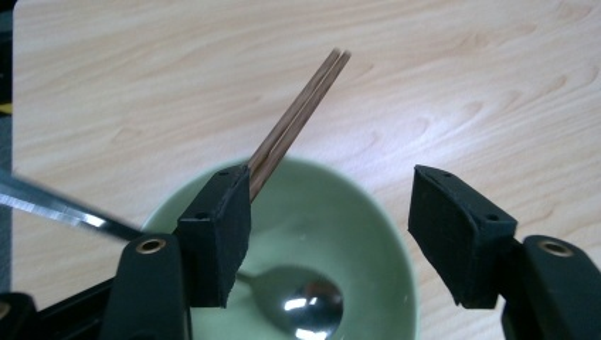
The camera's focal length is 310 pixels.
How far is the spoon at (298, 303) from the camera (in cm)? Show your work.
Physical size ≈ 4.6 cm
Edge pixels: (257, 303), (342, 303)
Size in the image = 342 - 257 = 85 px
Depth = focal length · physical size / size in the image = 310 · 4.6 / 85 = 16.8 cm
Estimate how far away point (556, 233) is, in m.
0.205
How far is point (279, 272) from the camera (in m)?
0.159
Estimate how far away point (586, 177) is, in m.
0.222
